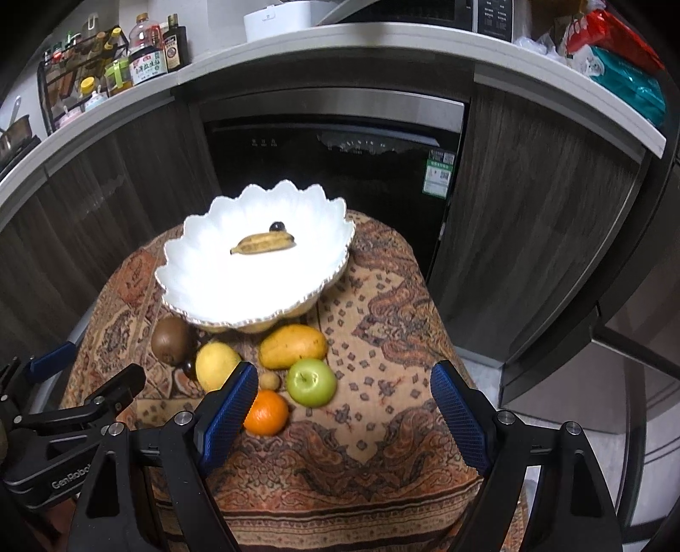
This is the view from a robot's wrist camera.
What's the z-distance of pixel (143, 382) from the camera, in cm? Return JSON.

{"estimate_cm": 12.6}

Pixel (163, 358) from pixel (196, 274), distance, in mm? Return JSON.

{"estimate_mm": 150}

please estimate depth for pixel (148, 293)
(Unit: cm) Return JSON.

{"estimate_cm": 35.9}

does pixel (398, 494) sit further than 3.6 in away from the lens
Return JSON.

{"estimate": true}

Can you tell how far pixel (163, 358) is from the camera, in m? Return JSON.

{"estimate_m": 0.257}

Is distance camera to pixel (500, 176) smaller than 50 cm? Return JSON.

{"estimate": true}

